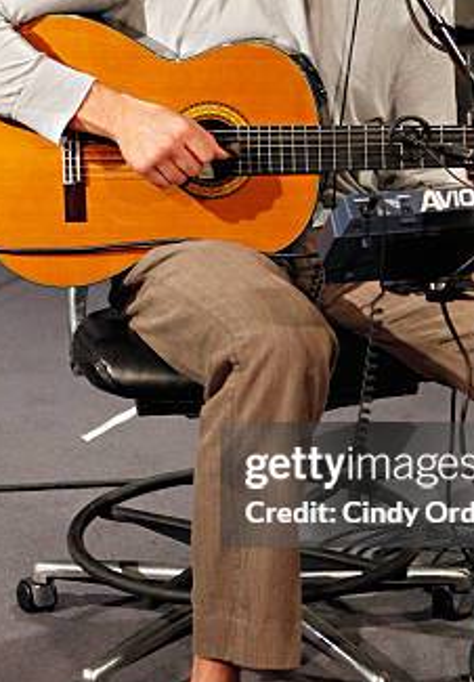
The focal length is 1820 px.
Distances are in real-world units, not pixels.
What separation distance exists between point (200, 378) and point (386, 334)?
0.30 meters

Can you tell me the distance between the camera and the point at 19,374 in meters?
4.40

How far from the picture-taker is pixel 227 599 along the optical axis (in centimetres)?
237

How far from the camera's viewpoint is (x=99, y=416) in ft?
13.3

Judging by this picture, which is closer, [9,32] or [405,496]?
[9,32]

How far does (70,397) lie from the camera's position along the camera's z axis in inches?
165

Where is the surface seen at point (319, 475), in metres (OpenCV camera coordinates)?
(0.11, 0.17, 2.36)

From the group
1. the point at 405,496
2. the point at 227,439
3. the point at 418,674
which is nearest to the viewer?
the point at 227,439

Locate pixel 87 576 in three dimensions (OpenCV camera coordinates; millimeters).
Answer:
(-238, 373, 2925)

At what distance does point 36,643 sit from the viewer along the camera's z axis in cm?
292

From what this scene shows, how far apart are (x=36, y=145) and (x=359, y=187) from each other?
48 centimetres

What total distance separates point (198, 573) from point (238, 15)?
86cm

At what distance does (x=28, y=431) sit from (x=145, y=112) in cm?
151

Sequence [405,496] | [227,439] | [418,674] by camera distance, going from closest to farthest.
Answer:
1. [227,439]
2. [418,674]
3. [405,496]

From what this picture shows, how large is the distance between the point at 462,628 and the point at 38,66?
44.6 inches

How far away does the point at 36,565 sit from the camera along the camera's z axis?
3.02 m

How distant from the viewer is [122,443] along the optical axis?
3848 millimetres

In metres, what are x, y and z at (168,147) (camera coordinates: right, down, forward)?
(-0.10, -0.27, 2.56)

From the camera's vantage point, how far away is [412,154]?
2557 millimetres

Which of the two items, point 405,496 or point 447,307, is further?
point 405,496

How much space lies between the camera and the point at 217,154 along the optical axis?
260 cm

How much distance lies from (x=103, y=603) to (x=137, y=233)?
2.32 ft

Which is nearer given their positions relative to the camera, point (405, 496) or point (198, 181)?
point (198, 181)
